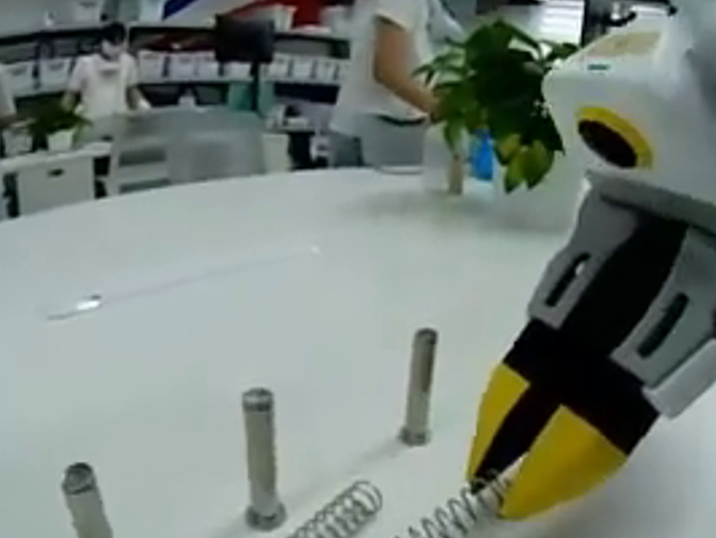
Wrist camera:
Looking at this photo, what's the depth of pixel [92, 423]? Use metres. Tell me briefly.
The camera is 0.28 metres from pixel [92, 423].
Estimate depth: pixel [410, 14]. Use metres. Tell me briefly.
Estimated at 1.47 metres.
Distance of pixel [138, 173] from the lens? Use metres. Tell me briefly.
I'd estimate 2.70 metres.
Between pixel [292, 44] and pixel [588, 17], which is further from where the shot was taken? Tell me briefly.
Farther: pixel [292, 44]
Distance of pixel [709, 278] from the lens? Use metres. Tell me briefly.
That's 0.16 metres.
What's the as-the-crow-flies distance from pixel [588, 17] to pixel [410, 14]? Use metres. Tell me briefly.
~0.90 metres
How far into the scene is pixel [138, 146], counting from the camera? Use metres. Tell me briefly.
Close to 2.66 metres.
